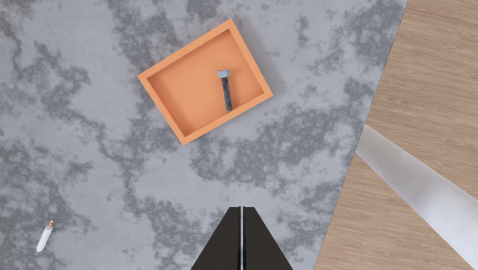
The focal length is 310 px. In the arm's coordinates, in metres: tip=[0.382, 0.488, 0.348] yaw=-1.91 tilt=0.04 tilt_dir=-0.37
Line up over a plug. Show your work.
Plug: pixel (45, 236)
Where the gripper would land: (241, 99)
Gap right in the image ≈ -0.268 m
Gap up in the image ≈ -0.187 m
Image right, in the arm's axes = (cos(yaw), sin(yaw)) = (cos(-1.91), sin(-1.91)) = (-0.333, -0.943)
Image up, in the arm's axes = (-sin(yaw), cos(yaw)) = (0.943, -0.333)
Move = gap right × image right + gap up × image up = -0.268 × (-0.333, -0.943) + (-0.187) × (0.943, -0.333) = (-0.087, 0.315) m
Target = tip + move = (0.382, 0.488) + (-0.087, 0.315) = (0.295, 0.803) m
Distance to move = √((-0.087)² + 0.315²) = 0.327 m
Already lined up (within 0.02 m)? 0.327 ≥ 0.02, so no
